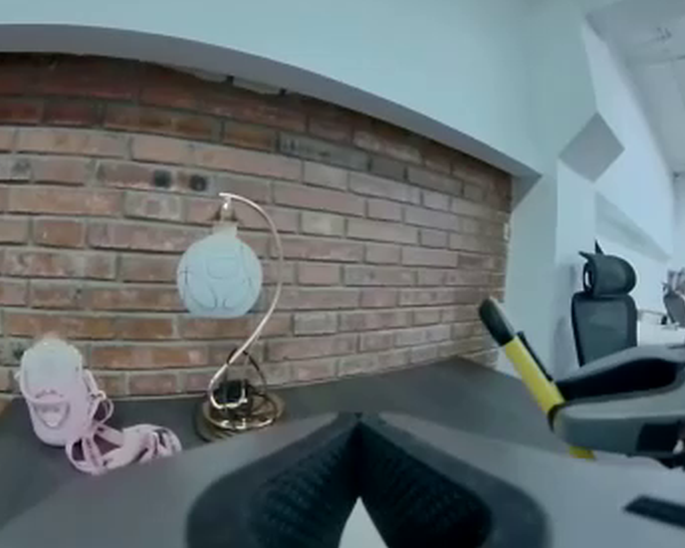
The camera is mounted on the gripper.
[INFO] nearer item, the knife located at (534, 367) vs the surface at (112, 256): knife located at (534, 367)
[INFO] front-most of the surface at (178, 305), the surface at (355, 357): surface at (178, 305)
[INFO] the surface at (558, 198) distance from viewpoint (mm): 889
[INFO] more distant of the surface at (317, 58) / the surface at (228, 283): surface at (317, 58)
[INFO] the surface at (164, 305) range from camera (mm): 555
